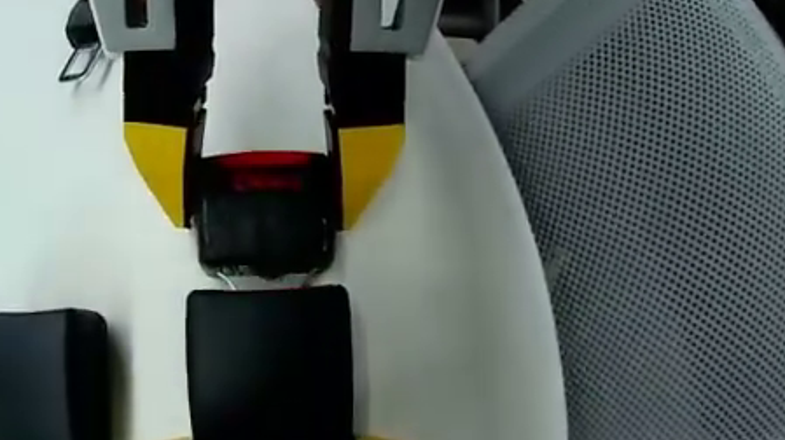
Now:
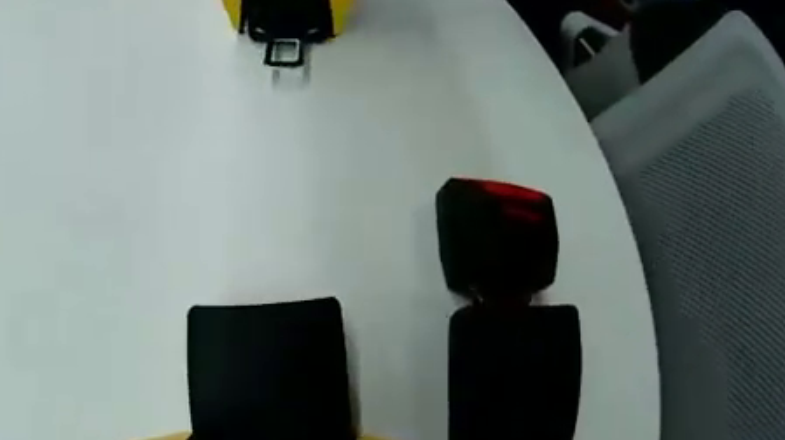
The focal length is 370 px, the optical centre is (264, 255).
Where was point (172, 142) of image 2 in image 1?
[4, 158]
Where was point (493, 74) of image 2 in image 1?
hidden
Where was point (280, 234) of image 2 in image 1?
[71, 232]
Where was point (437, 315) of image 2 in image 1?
hidden
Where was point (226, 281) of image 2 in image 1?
[29, 280]
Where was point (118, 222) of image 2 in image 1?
out of view
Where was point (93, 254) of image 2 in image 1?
out of view
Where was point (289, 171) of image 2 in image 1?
[85, 170]
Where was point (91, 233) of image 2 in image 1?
out of view
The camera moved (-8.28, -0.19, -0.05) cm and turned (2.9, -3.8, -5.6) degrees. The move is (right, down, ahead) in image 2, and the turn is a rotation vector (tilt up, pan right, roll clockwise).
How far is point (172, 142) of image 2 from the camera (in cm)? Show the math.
Same point in image 1: (4, 158)
Lens distortion: too large to triangulate
Depth by eye: about 17.9 cm
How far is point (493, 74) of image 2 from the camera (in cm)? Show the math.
Same point in image 1: hidden, so can't triangulate
Depth by eye: about 18.9 cm
